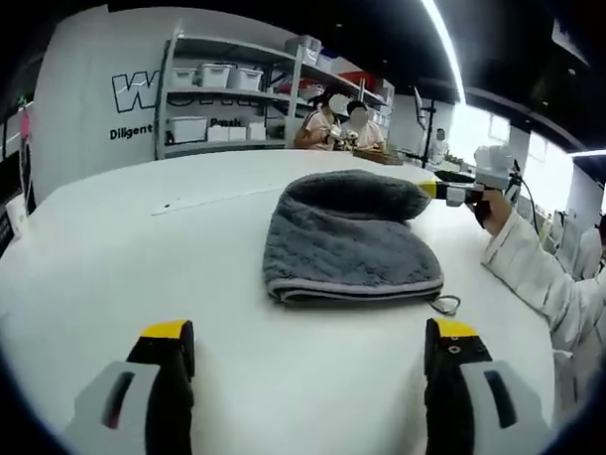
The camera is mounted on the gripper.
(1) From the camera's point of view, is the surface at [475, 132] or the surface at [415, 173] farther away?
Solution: the surface at [475, 132]
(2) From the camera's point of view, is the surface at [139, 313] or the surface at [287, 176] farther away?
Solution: the surface at [287, 176]
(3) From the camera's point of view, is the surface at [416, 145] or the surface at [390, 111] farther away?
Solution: the surface at [416, 145]
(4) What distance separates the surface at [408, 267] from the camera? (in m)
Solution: 0.184 m
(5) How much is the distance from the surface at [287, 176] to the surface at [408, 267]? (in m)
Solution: 0.439 m
